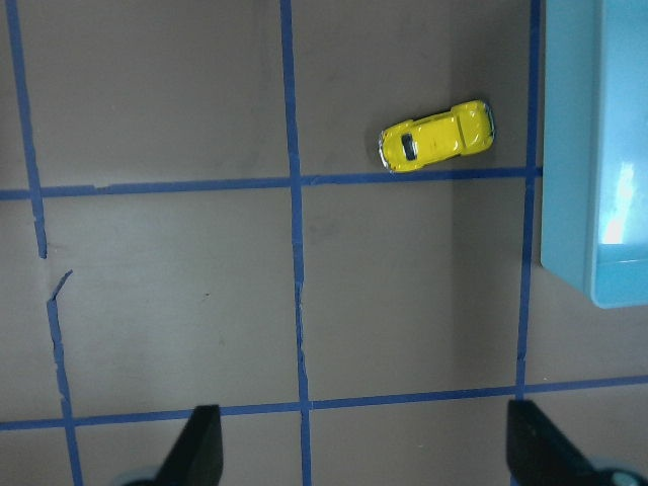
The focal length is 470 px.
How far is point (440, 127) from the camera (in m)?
0.44
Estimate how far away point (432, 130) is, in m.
0.44
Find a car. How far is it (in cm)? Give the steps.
Position in the image: (415, 144)
Edge pixels: (379, 153), (493, 121)
Size in the image = √((493 − 379)² + (153 − 121)²) = 118 px
Real size ≈ 11.2 cm
Depth = focal length × real size / size in the image = 470 × 11.2 / 118 = 44.6 cm
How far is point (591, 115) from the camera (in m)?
0.38
